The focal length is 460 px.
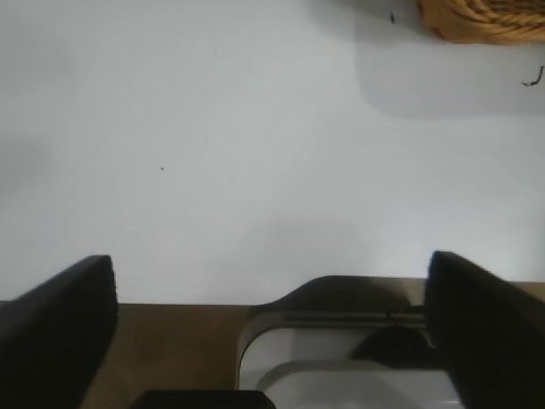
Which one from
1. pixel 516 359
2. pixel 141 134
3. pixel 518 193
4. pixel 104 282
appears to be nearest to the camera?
pixel 516 359

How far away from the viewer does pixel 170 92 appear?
0.327 m

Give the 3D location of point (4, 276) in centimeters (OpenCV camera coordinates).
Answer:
(-17.7, 4.8, 31.0)

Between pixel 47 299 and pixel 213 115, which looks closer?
pixel 47 299

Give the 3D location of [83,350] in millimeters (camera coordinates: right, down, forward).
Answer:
(-43, 33, 107)

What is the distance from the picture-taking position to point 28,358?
8.5 centimetres

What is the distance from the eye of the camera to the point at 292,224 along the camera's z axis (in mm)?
336

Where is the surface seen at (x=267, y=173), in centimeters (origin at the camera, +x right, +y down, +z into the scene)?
(-0.4, -2.3, 33.4)

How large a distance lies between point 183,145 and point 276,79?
3.31 inches

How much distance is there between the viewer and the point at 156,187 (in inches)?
12.73

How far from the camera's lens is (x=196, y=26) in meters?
0.330

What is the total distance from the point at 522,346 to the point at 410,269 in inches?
10.70

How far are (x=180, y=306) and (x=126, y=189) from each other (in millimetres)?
92

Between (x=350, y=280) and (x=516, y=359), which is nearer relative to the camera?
(x=516, y=359)

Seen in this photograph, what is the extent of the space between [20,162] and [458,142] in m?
0.318

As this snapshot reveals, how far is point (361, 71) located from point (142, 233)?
0.201 m

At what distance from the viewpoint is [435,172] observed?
13.90 inches

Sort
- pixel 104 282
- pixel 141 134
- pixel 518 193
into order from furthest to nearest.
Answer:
1. pixel 518 193
2. pixel 141 134
3. pixel 104 282

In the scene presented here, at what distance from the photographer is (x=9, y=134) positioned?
312mm

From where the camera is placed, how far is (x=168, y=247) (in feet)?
1.061

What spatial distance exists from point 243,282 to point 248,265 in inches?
0.46

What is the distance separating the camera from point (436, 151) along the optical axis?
1.161ft

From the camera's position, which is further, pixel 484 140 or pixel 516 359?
pixel 484 140
